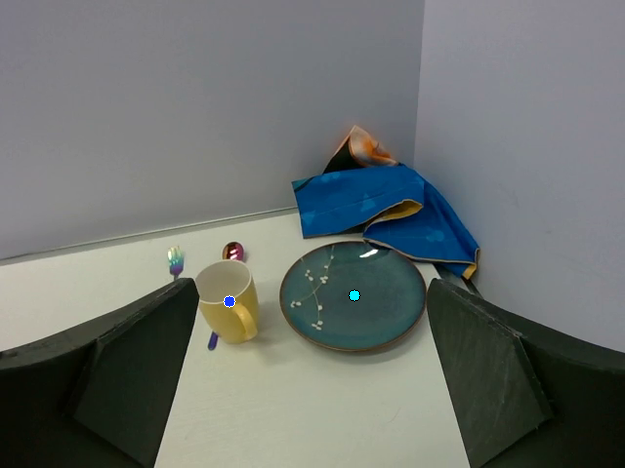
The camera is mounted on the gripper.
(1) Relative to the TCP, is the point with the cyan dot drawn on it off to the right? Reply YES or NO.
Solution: YES
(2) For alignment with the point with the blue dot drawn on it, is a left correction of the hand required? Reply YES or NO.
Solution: YES
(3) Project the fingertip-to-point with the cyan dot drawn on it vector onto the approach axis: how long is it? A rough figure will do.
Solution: 22 centimeters
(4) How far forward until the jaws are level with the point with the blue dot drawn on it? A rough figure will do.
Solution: 16 centimeters
